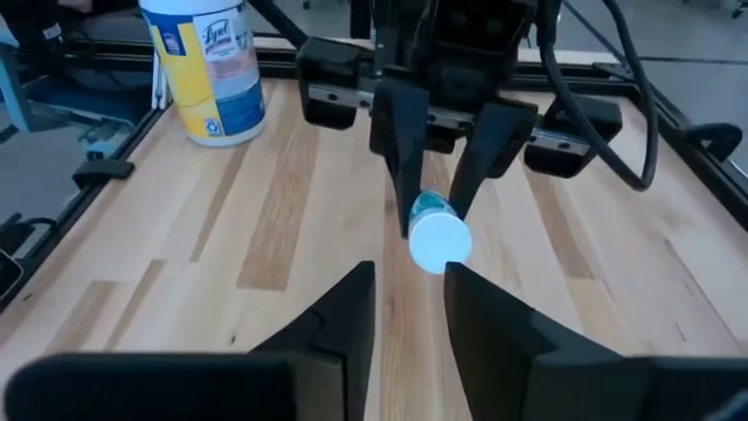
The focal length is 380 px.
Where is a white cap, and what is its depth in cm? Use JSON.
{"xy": [440, 239], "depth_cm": 14.0}
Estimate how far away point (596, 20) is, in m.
3.482
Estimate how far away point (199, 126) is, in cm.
46.6
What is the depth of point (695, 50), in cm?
311.0
